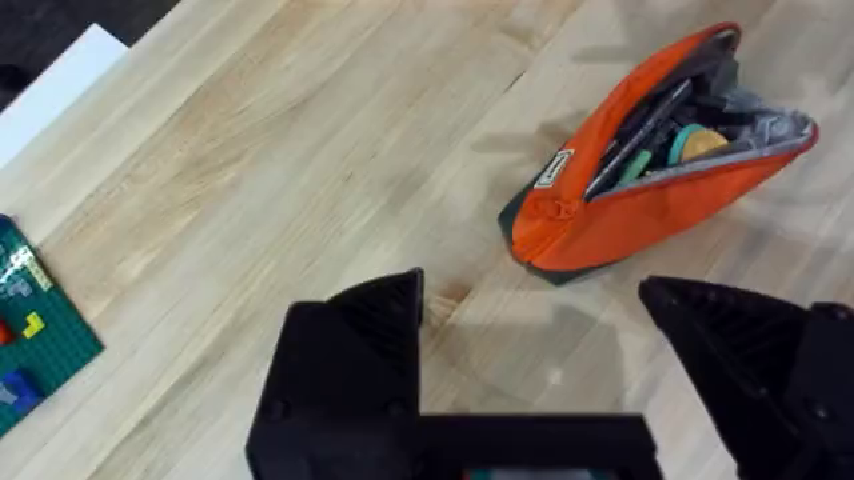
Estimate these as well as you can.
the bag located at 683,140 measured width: 108 mm
